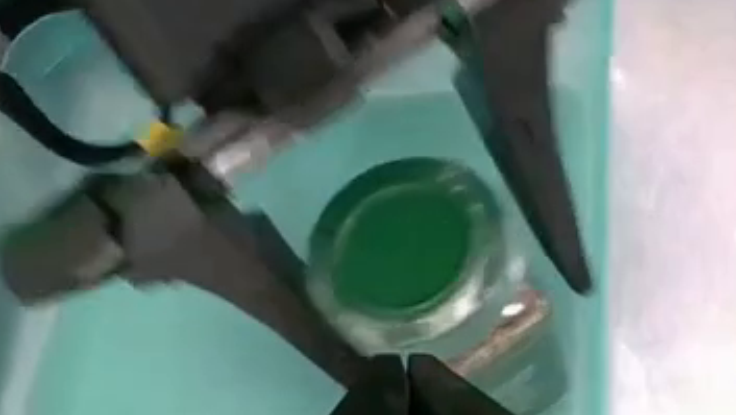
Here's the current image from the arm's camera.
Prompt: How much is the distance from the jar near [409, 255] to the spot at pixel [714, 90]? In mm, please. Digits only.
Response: 176

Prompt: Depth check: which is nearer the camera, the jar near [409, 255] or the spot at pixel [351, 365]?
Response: jar near [409, 255]

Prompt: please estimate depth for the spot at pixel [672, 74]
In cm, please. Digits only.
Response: 27.0

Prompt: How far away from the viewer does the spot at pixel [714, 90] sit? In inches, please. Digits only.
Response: 10.3

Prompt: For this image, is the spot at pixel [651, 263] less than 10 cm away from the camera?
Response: No

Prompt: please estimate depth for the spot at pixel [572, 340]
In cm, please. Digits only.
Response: 23.1

